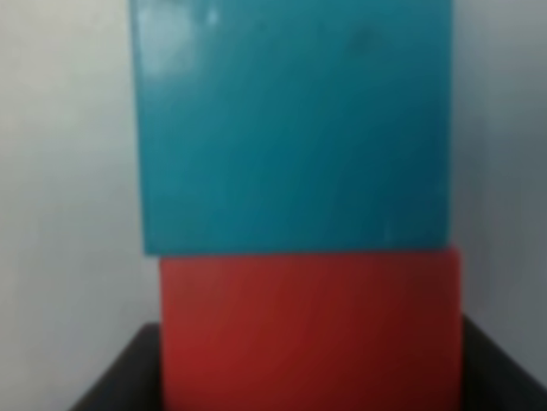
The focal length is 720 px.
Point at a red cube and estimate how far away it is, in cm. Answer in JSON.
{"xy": [307, 351], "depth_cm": 10.3}
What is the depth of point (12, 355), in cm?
13.1
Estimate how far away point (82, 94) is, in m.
0.12
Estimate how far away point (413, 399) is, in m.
0.10
